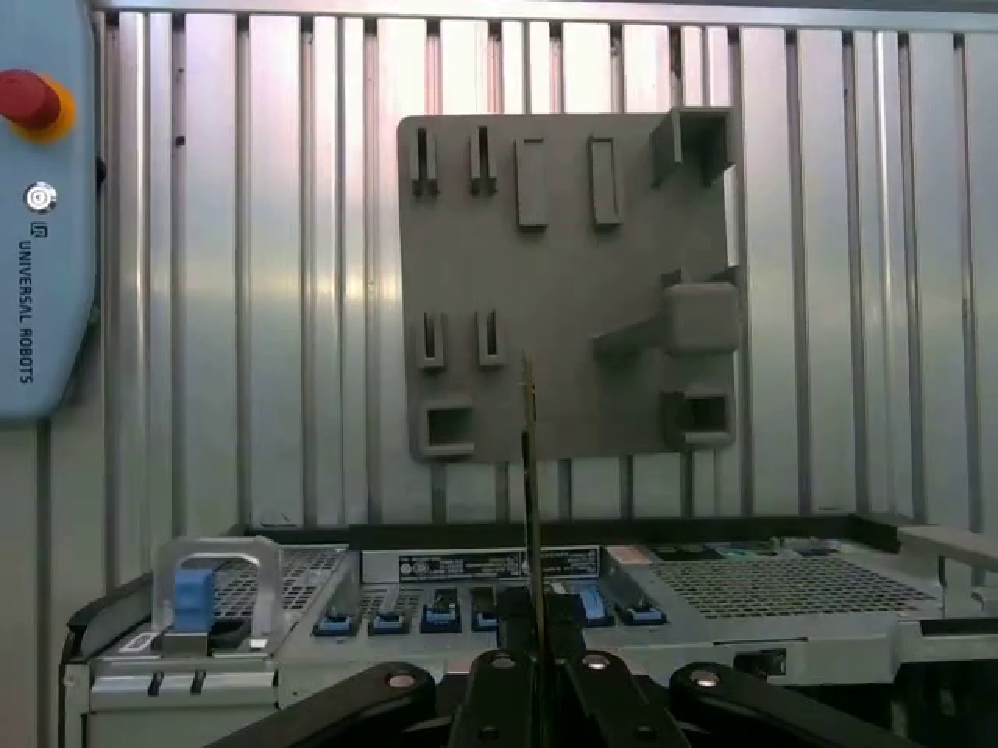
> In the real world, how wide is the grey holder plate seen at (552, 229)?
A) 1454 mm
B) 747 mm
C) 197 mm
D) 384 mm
C) 197 mm
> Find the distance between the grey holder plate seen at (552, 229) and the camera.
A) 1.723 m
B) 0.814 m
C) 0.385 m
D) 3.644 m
C) 0.385 m
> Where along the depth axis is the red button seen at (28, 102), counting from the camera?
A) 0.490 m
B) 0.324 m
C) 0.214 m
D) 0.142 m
B) 0.324 m
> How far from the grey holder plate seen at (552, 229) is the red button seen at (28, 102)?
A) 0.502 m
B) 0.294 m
B) 0.294 m
